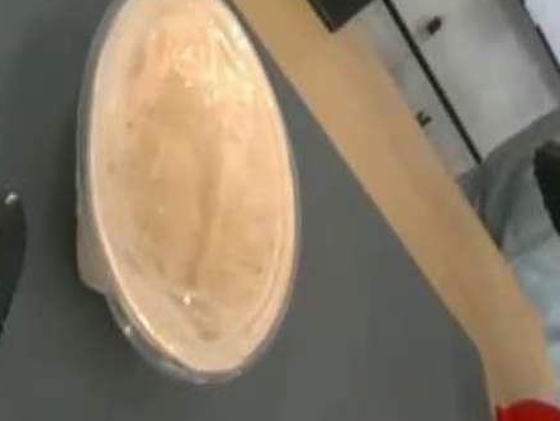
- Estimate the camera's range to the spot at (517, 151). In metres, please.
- That's 1.322 m.
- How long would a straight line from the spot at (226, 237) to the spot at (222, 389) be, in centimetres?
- Roughly 6.8 cm.
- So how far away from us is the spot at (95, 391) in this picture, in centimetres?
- Close to 29.4 cm.
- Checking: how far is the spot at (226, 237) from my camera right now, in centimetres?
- 36.5 cm from the camera.
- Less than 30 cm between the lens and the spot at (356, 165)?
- No
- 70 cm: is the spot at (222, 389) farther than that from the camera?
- No
